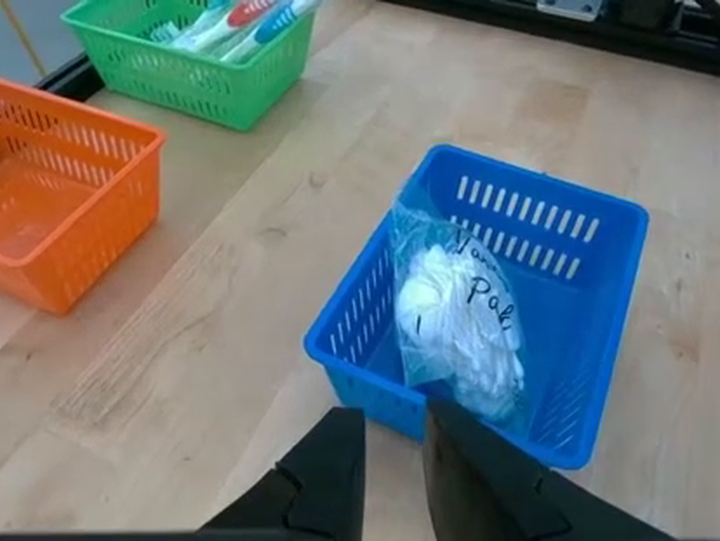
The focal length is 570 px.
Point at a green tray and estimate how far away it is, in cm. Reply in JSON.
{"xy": [223, 93], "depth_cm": 37.2}
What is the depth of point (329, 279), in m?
0.316
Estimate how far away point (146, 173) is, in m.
0.302
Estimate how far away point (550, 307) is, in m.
0.304
